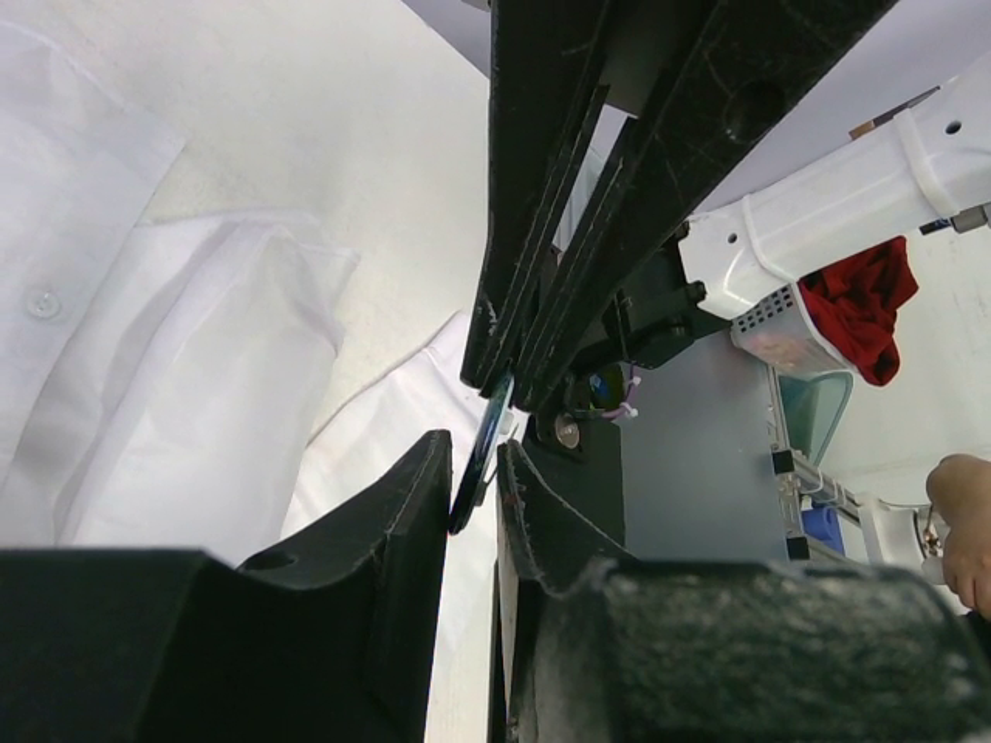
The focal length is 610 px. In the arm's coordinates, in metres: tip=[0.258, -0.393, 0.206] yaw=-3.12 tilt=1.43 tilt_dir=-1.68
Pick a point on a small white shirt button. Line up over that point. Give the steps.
Small white shirt button: at (42, 302)
Spot straight below the gripper: (215, 546)
Offset right in the picture ≈ -0.087 m
Offset up in the picture ≈ 0.088 m
Picture right, in the arm's axes = (cos(yaw), sin(yaw)) = (cos(-3.12), sin(-3.12)) = (-1.000, -0.022)
Picture up, in the arm's axes = (-sin(yaw), cos(yaw)) = (0.022, -1.000)
Move = offset right × picture right + offset up × picture up = -0.087 × (-1.000, -0.022) + 0.088 × (0.022, -1.000) = (0.089, -0.086) m
Target = tip + move = (0.258, -0.393) + (0.089, -0.086) = (0.347, -0.479) m
Distance to move = √(0.089² + (-0.086)²) = 0.124 m
Already lined up (within 0.02 m)? 0.124 ≥ 0.02, so no
